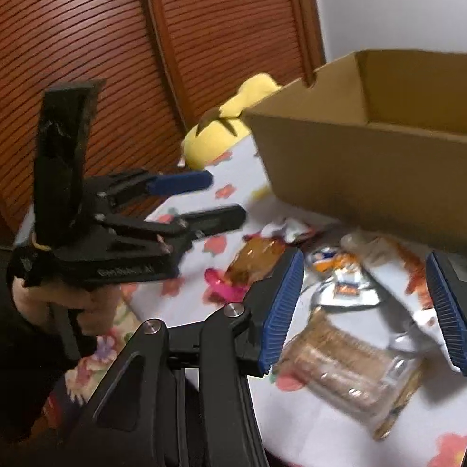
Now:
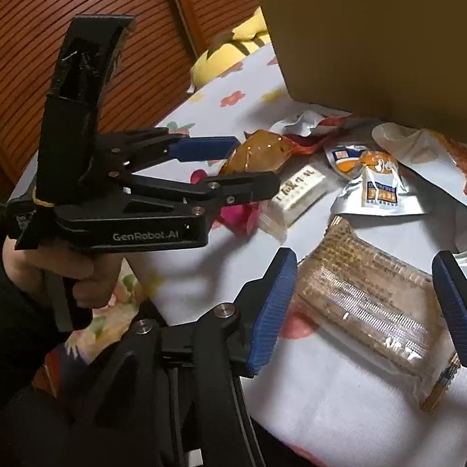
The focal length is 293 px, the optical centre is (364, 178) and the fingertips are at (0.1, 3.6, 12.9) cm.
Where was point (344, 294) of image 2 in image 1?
[322, 362]
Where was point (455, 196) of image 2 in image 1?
[397, 295]
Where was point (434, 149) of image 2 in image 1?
[388, 253]
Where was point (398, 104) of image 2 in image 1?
[362, 211]
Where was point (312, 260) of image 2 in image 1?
[299, 339]
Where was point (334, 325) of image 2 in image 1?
[316, 381]
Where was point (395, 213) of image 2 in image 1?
[356, 304]
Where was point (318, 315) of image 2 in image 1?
[306, 375]
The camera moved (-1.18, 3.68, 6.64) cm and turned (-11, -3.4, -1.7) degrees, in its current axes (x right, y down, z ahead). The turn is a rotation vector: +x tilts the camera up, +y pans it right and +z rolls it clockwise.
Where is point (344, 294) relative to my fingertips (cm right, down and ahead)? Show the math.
Same point in image 1: (322, 362)
Lens distortion: too large to triangulate
Estimated depth ≈ 12.6 cm
Right of the camera ≈ -0.9 cm
Down from the camera ≈ 5.2 cm
Offset = (right, down, depth) - fingertips = (-0.9, 5.2, 12.6) - (0.1, 3.6, 12.9) = (-1.0, 1.6, -0.3) cm
Is that point where the fingertips would close? maybe
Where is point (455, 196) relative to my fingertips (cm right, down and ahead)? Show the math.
Same point in image 1: (397, 295)
Lens distortion: small
With the camera's turn undone = (397, 295) rotated by (11, 3.4, 1.7) degrees = (410, 235)
Disparity in x = 410 - 455 = -45 px
Pixels from centre = 410 - 364 = 46 px
Depth = (focal length · move right - pixels from centre · move ahead) / disparity = (293 · (-1.18) - 46 · 6.64) / (-45) = (-345.74 - 305.44) / (-45) = -651.18 / (-45) = 14.5 cm
Right of the camera ≈ 4.7 cm
Down from the camera ≈ 0.9 cm
Offset = (right, down, depth) - fingertips = (4.7, 0.9, 14.5) - (0.1, 3.6, 12.9) = (4.6, -2.7, 1.6) cm
Is that point where the fingertips would close? no
